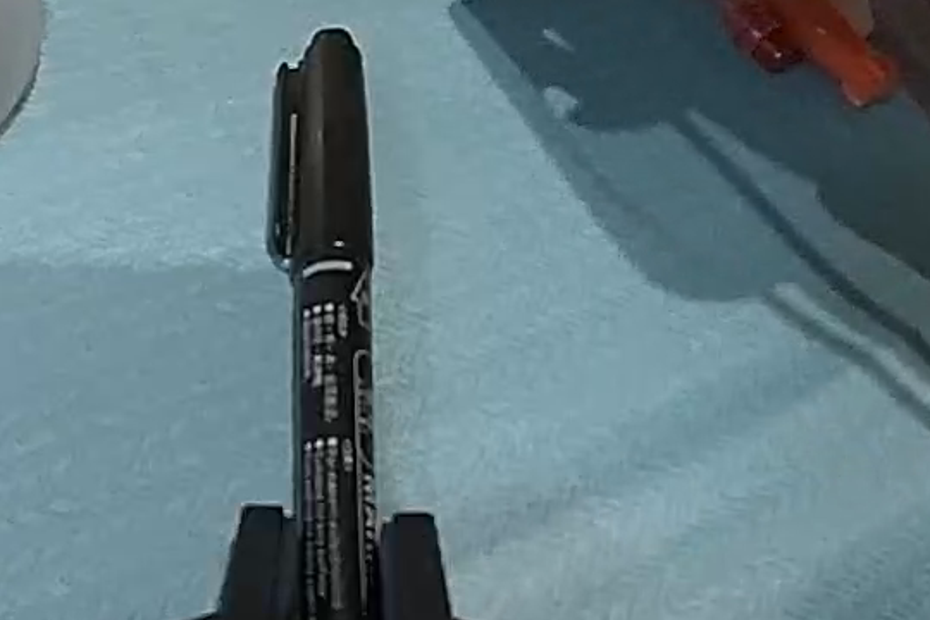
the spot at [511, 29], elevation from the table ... 0.00m
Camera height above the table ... 0.13m
